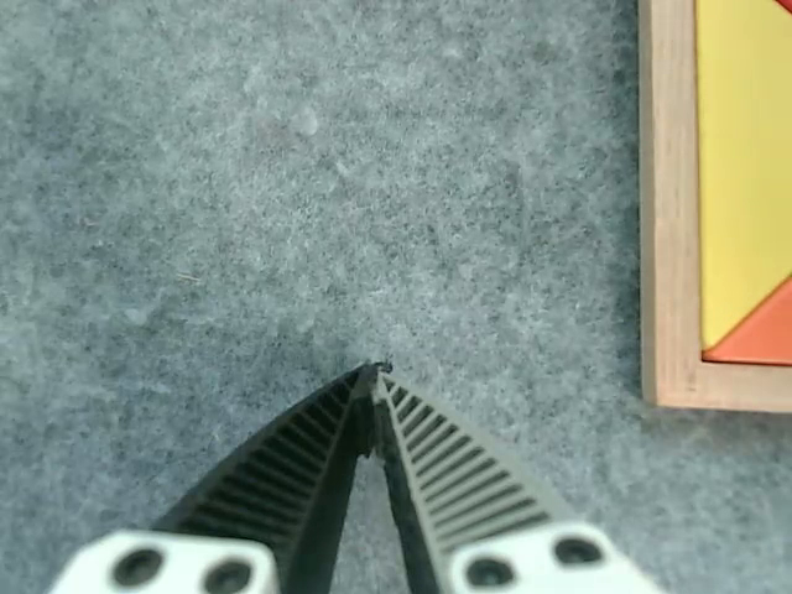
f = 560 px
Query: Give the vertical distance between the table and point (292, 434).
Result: Approximately 0.033 meters.
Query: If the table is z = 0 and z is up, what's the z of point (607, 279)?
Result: Approximately 0.000 meters.
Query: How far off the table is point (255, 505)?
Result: Approximately 0.049 meters.
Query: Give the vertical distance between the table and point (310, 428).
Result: Approximately 0.031 meters.
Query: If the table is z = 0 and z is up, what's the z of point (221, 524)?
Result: Approximately 0.054 meters.
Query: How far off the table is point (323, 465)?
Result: Approximately 0.038 meters.
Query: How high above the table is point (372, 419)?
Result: Approximately 0.019 meters.
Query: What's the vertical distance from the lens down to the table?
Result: Approximately 0.136 meters.
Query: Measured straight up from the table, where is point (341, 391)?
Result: Approximately 0.017 meters.
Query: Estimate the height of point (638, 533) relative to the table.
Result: Approximately 0.000 meters.
